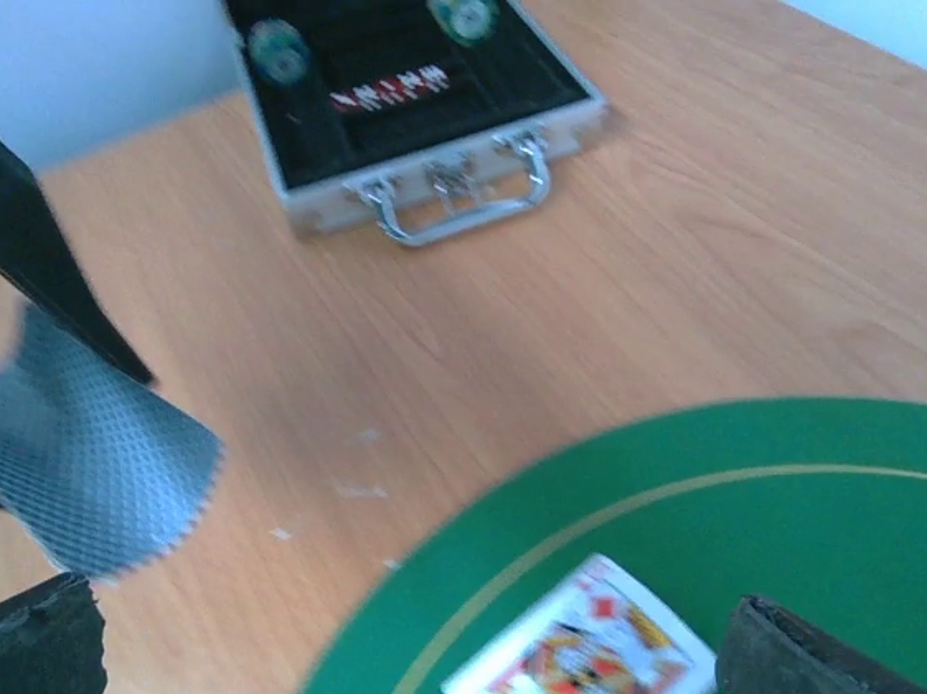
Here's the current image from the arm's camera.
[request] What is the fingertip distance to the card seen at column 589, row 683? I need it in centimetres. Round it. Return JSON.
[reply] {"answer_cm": 18}
